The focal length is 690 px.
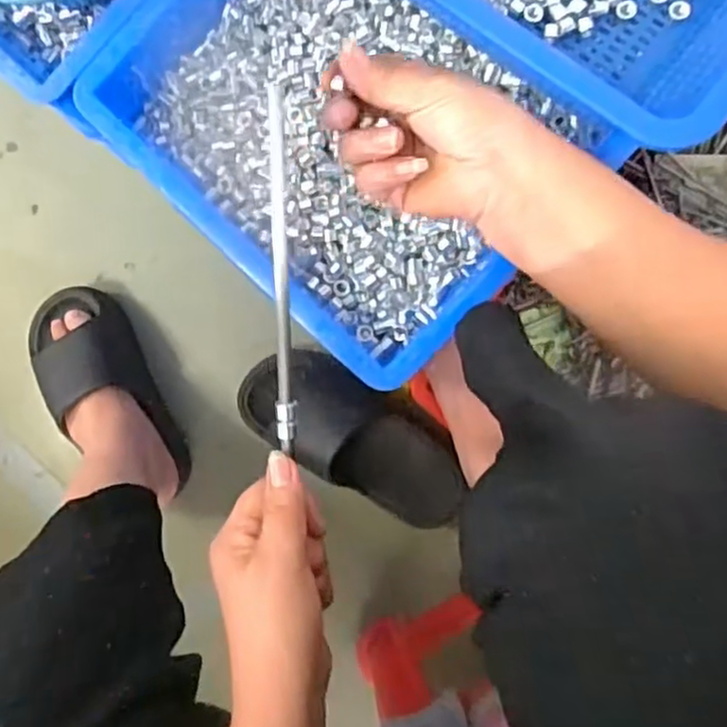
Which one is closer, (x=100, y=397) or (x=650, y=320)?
(x=650, y=320)

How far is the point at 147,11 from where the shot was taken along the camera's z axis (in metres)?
0.452

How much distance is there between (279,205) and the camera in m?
0.350

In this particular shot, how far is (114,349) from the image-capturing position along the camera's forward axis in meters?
0.736

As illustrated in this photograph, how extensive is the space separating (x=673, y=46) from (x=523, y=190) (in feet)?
0.589

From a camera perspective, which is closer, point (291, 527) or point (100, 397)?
point (291, 527)

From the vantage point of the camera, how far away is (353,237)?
502 millimetres

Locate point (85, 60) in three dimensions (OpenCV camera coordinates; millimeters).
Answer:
(-194, -210, 440)

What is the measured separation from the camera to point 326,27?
486 mm

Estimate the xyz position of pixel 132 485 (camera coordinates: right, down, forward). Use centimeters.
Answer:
(-21.6, 10.8, 62.4)

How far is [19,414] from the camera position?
0.768 metres

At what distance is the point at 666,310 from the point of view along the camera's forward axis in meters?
0.358

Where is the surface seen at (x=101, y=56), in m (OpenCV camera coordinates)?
(-0.184, -0.214, 0.443)

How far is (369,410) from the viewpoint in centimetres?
71.2

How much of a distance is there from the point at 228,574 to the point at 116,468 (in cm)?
28.9

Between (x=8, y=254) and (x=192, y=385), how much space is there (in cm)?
27.1

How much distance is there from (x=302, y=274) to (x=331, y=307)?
0.108ft

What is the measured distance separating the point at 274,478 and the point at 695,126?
0.950ft

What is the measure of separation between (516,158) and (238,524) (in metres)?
0.245

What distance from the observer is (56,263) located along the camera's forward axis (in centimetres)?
77.7
